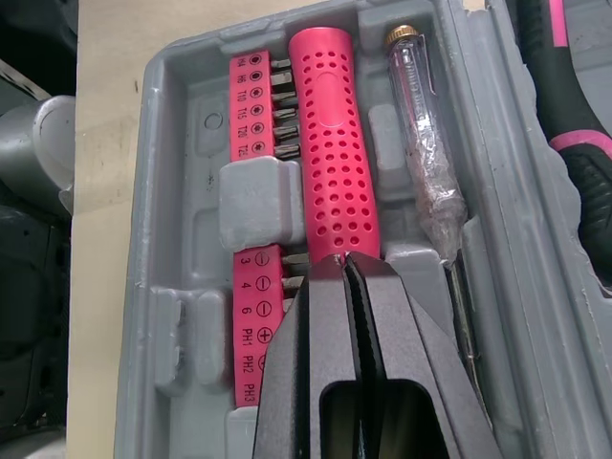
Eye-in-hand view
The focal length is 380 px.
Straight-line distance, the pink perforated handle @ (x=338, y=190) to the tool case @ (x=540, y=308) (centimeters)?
6.3
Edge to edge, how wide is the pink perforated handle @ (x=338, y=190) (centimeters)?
2.0
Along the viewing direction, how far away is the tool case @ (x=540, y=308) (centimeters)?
9.7
